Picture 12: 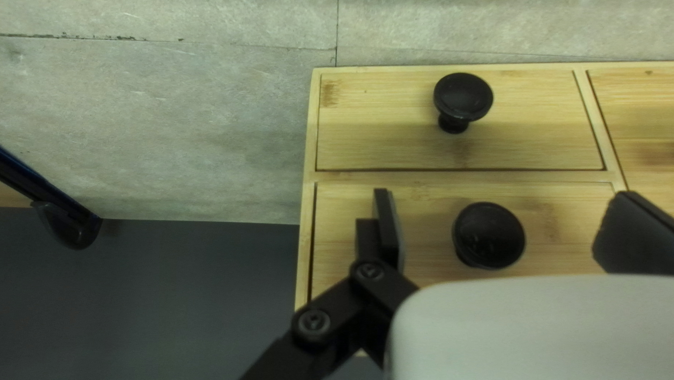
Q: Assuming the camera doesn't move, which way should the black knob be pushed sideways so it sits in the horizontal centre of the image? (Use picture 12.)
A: left
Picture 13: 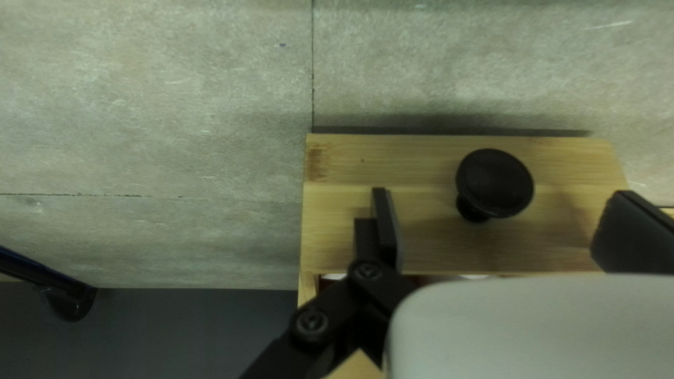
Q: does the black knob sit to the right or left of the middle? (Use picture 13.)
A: right
